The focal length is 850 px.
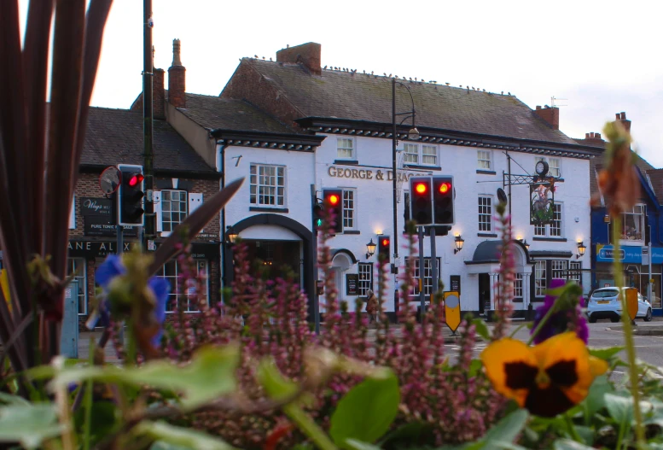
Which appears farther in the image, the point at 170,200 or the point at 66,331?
the point at 170,200

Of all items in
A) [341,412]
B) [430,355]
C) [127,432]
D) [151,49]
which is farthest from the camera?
[151,49]

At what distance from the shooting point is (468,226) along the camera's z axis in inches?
1341

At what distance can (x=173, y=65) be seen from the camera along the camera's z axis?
3089 cm

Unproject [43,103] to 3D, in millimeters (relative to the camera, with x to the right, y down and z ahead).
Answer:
(-619, -261, 1819)

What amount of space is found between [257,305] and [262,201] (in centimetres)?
2797

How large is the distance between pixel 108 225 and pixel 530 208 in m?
18.2

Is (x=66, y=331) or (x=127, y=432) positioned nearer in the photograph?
(x=127, y=432)

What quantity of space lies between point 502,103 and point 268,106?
1264 centimetres

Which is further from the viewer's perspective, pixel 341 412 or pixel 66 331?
pixel 66 331

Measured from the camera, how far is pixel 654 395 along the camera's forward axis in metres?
1.87

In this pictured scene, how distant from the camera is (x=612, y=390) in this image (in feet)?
5.65

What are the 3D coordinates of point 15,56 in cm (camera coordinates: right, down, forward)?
(-68, -36, 182)

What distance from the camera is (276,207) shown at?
29.7 m

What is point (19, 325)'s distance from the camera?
170cm

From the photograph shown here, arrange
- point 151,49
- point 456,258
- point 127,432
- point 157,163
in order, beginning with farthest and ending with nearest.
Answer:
1. point 456,258
2. point 157,163
3. point 151,49
4. point 127,432

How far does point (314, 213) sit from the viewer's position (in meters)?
16.9

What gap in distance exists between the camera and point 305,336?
167 centimetres

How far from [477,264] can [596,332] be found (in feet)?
32.2

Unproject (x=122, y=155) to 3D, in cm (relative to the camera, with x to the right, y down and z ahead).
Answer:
(-671, -222, 2712)

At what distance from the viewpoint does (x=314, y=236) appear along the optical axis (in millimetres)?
17328

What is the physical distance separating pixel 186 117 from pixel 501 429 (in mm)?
29208

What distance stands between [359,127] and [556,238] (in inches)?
443
